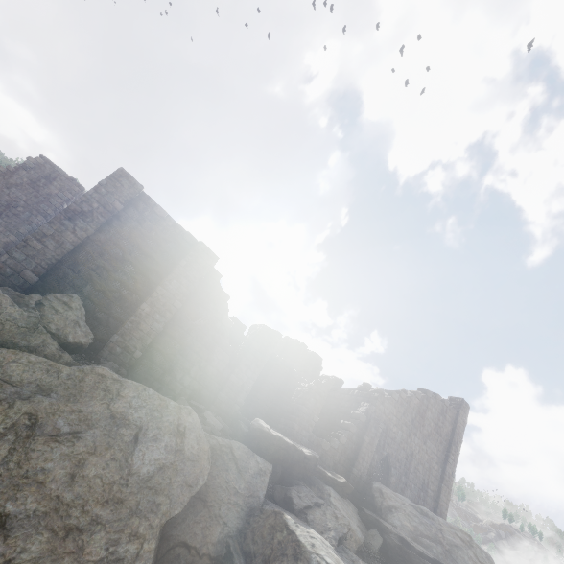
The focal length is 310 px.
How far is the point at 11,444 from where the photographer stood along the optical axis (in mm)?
6574

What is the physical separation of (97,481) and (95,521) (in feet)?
2.50

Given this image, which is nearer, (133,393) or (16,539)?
(16,539)

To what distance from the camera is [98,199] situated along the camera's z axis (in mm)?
12784

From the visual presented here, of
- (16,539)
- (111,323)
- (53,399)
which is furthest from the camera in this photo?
(111,323)

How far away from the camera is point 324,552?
8.07m

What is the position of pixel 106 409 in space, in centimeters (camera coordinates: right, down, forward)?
(-468, 339, 812)

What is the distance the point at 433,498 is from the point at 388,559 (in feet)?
37.4

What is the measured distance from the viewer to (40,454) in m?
6.74

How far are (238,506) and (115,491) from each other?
368 centimetres

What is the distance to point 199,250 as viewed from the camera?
1493 cm

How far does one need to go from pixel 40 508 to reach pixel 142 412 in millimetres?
2720

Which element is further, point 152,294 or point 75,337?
point 152,294

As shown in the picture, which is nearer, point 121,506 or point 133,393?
point 121,506

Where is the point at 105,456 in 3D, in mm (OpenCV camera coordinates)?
(-4334, 4275, 7495)

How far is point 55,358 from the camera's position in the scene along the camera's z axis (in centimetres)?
891

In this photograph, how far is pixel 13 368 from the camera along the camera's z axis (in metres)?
7.64

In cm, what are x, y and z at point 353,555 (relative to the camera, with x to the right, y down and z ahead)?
(226, 876, 998)

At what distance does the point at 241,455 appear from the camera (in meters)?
10.3

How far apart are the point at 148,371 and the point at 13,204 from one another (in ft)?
69.9

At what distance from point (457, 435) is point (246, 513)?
22757mm

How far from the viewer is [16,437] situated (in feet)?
22.0

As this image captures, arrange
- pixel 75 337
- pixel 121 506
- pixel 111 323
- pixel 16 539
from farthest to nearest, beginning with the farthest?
pixel 111 323, pixel 75 337, pixel 121 506, pixel 16 539
